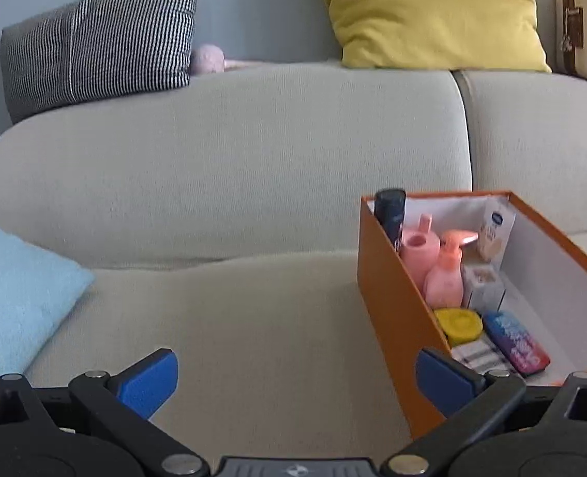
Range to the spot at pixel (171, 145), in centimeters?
around 57.8 cm
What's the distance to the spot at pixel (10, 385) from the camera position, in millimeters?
around 77 mm
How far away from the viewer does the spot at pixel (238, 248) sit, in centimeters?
around 61.7 cm
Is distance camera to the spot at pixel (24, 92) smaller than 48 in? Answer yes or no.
yes
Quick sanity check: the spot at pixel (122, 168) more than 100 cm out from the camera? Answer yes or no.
no
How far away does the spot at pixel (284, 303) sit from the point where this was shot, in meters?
around 0.473 m
